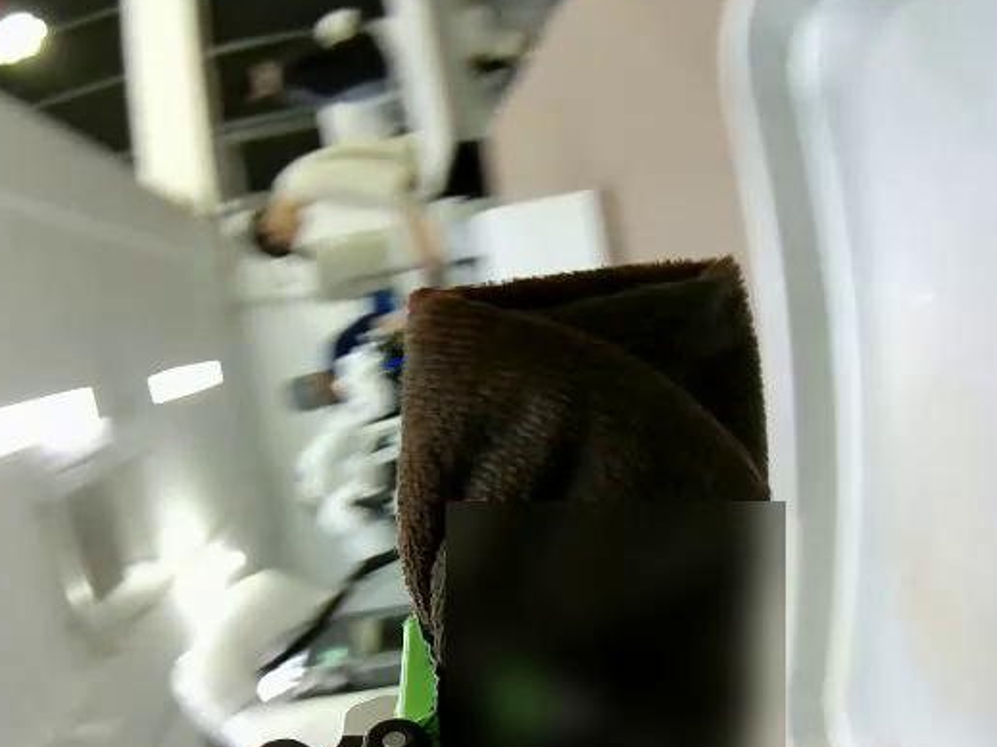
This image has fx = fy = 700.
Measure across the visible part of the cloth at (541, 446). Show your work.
Real size ≈ 7.3 cm
Opposite edges: (400, 464), (764, 418)
Size in the image = √((764 - 400)² + (464 - 418)²) = 367 px
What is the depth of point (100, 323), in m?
3.240
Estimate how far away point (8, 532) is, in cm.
220.9
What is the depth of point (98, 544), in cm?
285.4
